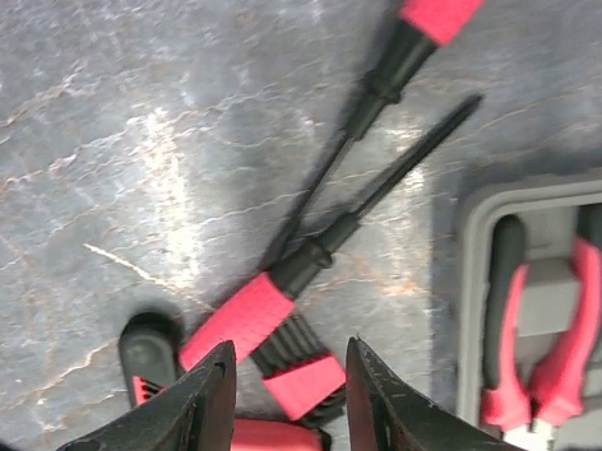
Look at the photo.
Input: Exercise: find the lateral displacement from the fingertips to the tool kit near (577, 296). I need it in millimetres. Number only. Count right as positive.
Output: 120
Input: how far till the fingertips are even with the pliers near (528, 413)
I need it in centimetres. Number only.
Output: 2.5
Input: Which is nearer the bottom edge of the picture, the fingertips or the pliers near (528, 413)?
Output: the pliers near (528, 413)
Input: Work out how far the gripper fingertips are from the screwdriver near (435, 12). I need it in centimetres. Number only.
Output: 12.0
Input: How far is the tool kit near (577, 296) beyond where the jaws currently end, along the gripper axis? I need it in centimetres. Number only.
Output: 5.1
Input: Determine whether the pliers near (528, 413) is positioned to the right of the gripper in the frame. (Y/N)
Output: Y
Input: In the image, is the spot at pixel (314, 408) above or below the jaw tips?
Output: below
